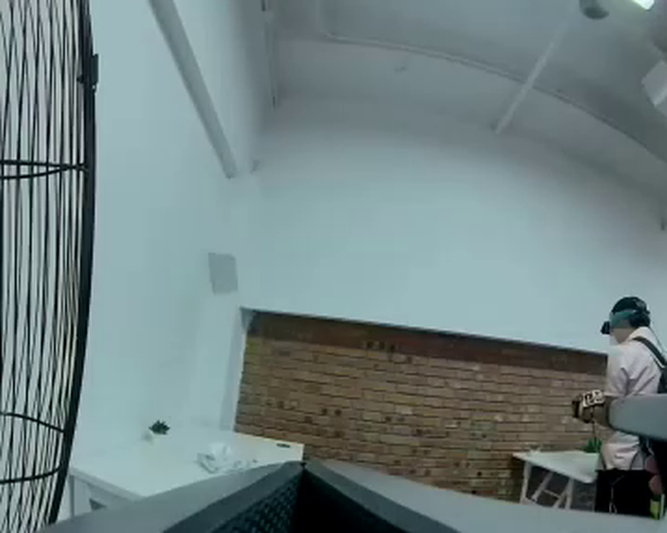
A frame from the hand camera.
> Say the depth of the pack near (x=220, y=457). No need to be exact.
67 cm, roughly.
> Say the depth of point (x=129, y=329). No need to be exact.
70 cm, roughly.
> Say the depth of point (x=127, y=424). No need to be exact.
65 cm, roughly.
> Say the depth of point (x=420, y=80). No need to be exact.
177 cm, roughly.
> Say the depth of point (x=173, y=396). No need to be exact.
96 cm, roughly.
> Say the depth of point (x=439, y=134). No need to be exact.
192 cm, roughly.
